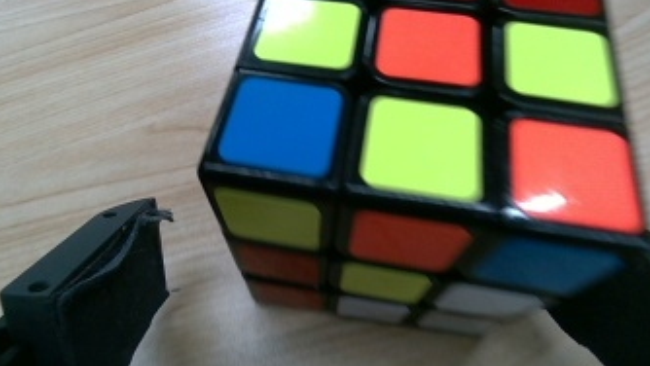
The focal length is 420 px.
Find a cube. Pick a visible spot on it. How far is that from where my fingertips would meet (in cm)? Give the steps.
Where the fingertips would meet: pixel (342, 219), depth ~ 11.2 cm
Cube: pixel (425, 154), depth ~ 5.1 cm
Forward = object depth - fingertip depth = 5.1 - 11.2 = -6.1 cm
Right of the fingertips ~ 0.5 cm
Down from the fingertips ~ -0.9 cm
Total distance = sqrt(forward**2 + right**2 + down**2) = sqrt((-6.1)**2 + 0.5**2 + (-0.9)**2) = 6.2 cm
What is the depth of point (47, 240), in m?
0.113
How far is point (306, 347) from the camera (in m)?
0.099
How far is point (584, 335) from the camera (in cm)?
7.4
